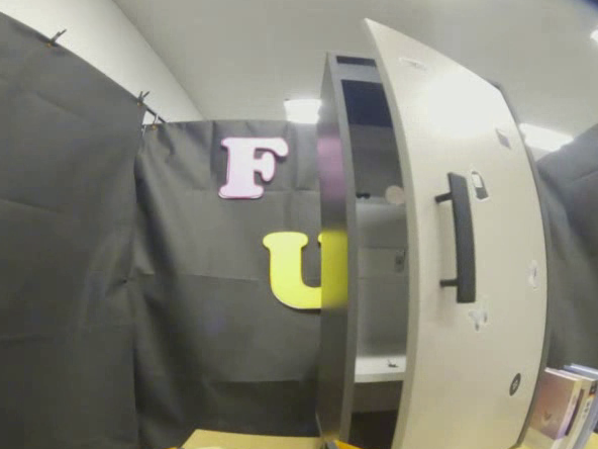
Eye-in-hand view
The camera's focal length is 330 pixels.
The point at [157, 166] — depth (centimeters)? Depth: 129.2 centimeters.
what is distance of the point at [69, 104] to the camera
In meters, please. Close to 0.857 meters.
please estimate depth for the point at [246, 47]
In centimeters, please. About 245.4 centimeters.
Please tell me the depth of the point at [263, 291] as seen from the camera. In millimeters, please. It's 1102 millimeters away.
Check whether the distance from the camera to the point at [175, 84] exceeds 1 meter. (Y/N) Y
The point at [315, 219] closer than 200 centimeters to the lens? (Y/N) Y
